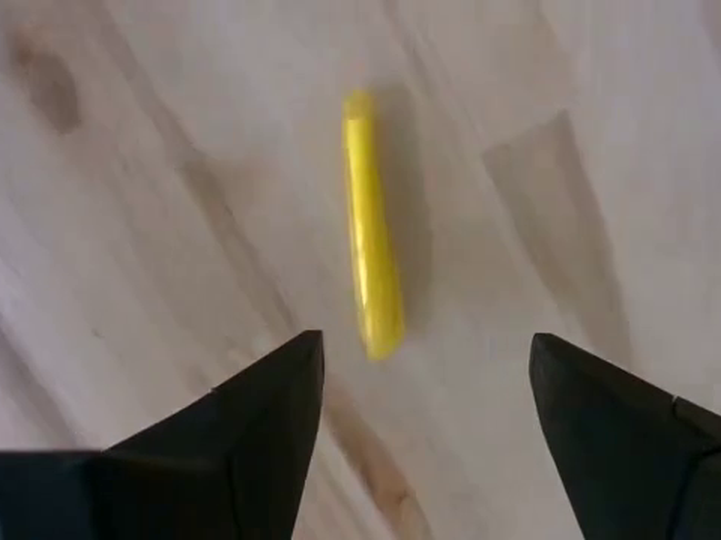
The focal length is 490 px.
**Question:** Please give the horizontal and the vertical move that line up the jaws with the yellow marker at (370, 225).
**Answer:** Left 0.7 inches; up 0.6 inches

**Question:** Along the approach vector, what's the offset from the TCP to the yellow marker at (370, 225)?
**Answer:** 2.5 inches

